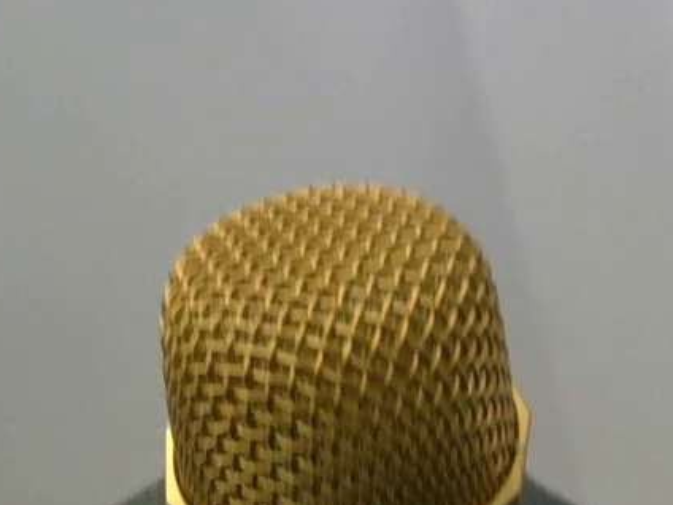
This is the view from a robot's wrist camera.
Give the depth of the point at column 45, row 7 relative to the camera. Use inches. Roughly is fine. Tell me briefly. The point at column 45, row 7 appears at a camera distance of 22in.
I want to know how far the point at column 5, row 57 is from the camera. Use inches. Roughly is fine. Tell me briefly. In camera coordinates, the point at column 5, row 57 has a depth of 22in.
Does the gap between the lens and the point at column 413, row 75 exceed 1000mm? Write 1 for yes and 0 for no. 0
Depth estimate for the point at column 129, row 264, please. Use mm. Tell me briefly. The distance between the lens and the point at column 129, row 264 is 634mm.
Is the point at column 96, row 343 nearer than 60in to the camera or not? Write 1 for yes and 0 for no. 1
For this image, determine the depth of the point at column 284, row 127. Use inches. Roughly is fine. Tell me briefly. The distance from the camera to the point at column 284, row 127 is 24in.
